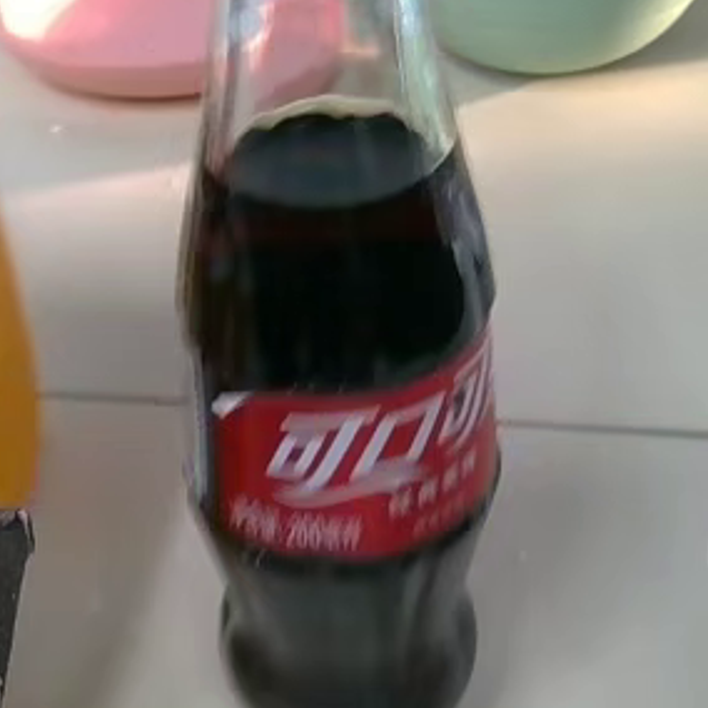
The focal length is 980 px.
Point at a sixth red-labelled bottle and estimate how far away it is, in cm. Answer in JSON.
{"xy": [345, 367], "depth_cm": 14.3}
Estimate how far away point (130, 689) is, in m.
0.231
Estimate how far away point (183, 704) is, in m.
0.228
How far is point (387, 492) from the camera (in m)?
0.155
